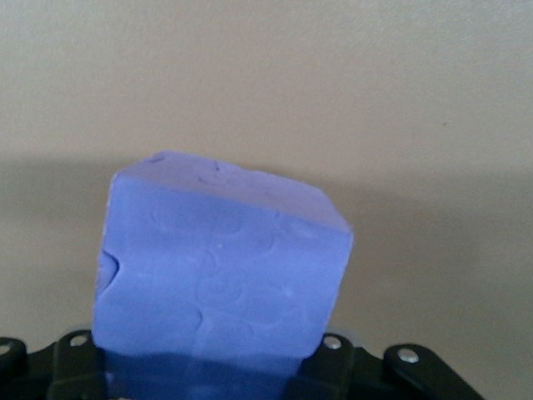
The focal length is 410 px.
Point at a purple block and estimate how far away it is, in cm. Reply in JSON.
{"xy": [224, 256], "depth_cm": 9.5}
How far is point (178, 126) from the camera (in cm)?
19.5
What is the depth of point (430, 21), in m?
0.180
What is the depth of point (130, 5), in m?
0.186
